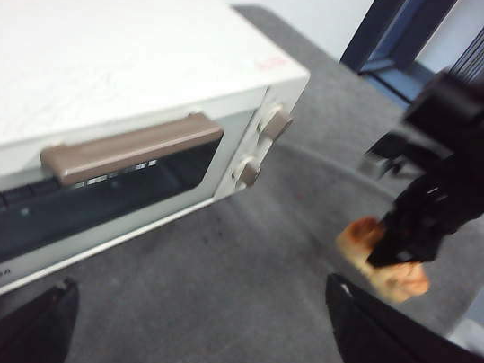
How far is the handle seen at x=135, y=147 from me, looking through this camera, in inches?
10.8in.
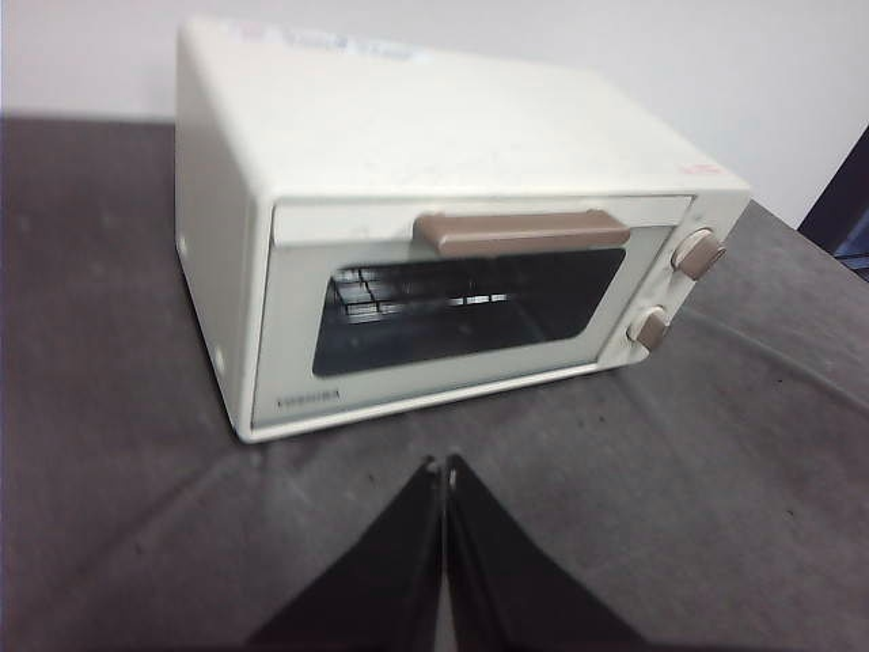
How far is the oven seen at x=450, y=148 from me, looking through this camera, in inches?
14.1in.
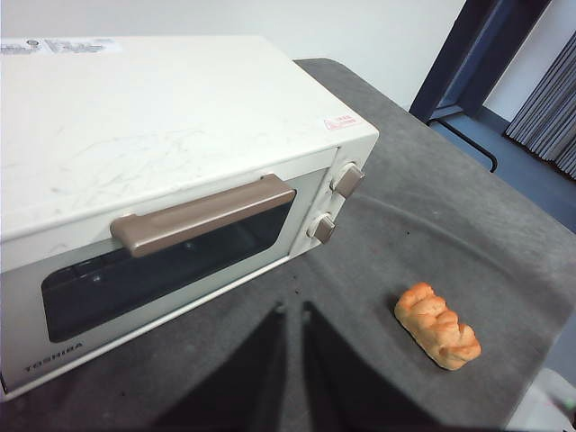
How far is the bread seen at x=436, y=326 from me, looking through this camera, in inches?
18.8in.
